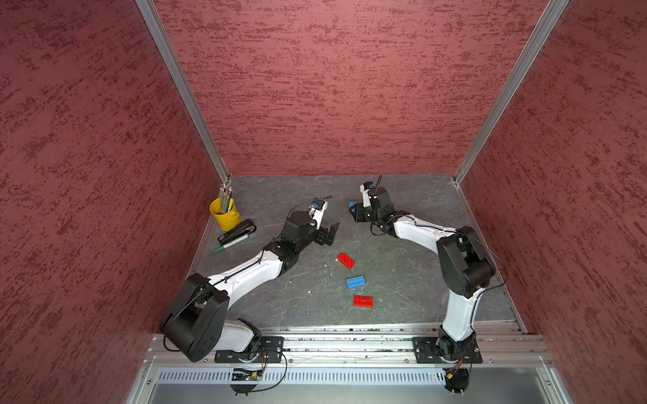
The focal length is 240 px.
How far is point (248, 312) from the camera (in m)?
0.83
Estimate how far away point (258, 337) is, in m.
0.68
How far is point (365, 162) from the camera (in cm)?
119.2
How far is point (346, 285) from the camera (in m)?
0.87
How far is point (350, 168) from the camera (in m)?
1.23
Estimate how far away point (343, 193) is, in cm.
117.3
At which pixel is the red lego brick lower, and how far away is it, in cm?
(359, 301), 83.8 cm
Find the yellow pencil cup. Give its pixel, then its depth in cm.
(227, 221), 97.8 cm
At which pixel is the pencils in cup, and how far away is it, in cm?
(226, 196), 94.4 cm
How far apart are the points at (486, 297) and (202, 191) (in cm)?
119.6
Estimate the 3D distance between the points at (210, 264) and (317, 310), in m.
0.45
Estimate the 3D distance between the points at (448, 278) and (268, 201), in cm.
82.6
